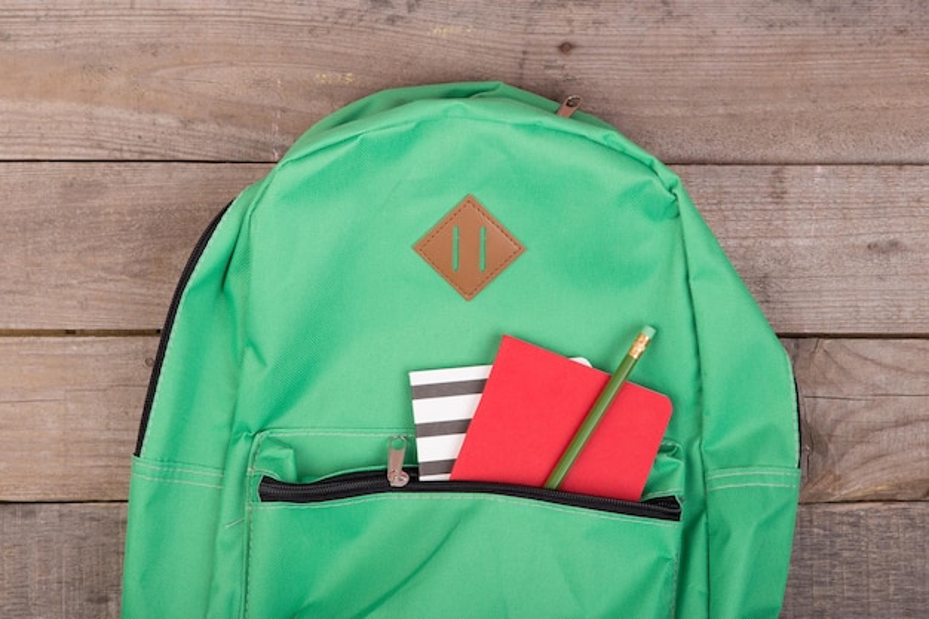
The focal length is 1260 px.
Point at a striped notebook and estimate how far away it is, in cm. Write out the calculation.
Pixel: (445, 413)
Edges: (420, 478), (471, 365)
Size in the image = sqrt((471 - 420)^2 + (478 - 365)^2) = 124 px
True size: about 6.0 cm
Depth = focal length * true size / size in the image = 1260 * 6.0 / 124 = 61.0 cm
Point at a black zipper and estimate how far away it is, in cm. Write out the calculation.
Pixel: (416, 486)
Edges: (258, 486), (680, 506)
Size in the image = sqrt((680 - 258)^2 + (506 - 486)^2) = 422 px
True size: about 20.3 cm
Depth = focal length * true size / size in the image = 1260 * 20.3 / 422 = 60.6 cm
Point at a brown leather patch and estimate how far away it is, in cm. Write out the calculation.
Pixel: (469, 248)
Edges: (414, 245), (524, 248)
Size in the image = sqrt((524 - 414)^2 + (248 - 245)^2) = 110 px
True size: about 5.4 cm
Depth = focal length * true size / size in the image = 1260 * 5.4 / 110 = 61.9 cm
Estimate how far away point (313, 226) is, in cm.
61.3
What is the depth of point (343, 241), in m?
0.61
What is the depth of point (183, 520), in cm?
63.6
